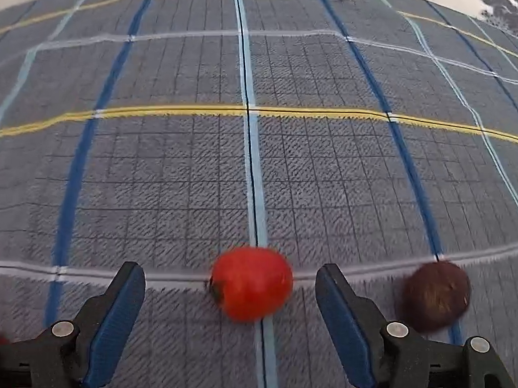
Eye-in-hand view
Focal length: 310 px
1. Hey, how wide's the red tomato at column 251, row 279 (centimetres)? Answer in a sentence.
A grasp on the red tomato at column 251, row 279 requires a jaw opening of about 3cm.
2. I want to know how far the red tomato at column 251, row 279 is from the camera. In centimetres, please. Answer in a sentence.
The camera is separated from the red tomato at column 251, row 279 by 12cm.
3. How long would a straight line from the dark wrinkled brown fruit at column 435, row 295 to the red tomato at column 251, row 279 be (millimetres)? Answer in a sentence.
distance from the dark wrinkled brown fruit at column 435, row 295 to the red tomato at column 251, row 279 is roughly 87mm
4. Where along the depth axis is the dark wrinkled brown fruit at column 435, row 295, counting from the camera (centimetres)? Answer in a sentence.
The distance between the lens and the dark wrinkled brown fruit at column 435, row 295 is 11cm.
